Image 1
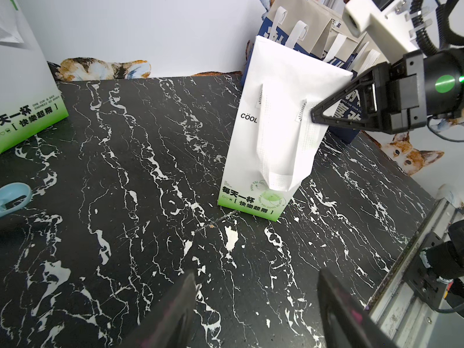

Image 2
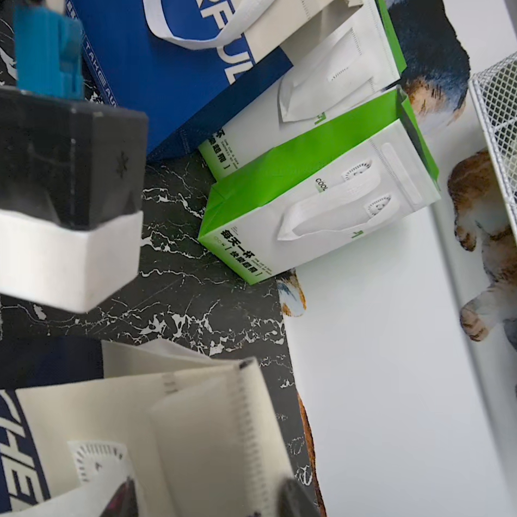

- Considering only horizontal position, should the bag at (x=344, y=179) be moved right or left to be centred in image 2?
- Left.
